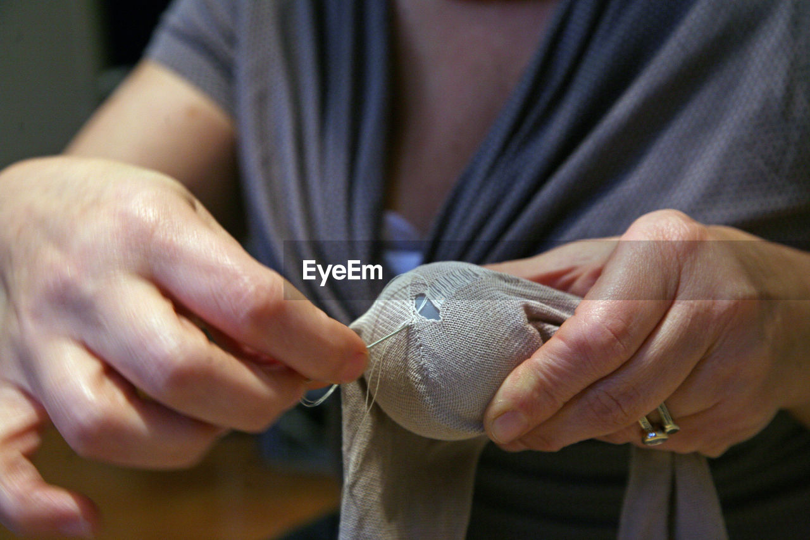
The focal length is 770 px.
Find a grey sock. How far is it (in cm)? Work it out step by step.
Position in the image: (447, 401)
Endpoints: (389, 537), (499, 275)
Size in pixels = sqrt((499 - 389)^2 + (537 - 275)^2) = 284 px
Real size ≈ 9.5 cm
Distance from the camera = focal length * real size / size in pixels = 770 * 9.5 / 284 = 25.8 cm
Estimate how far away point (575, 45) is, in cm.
31.9
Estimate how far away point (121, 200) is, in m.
0.261
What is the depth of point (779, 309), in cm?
26.9
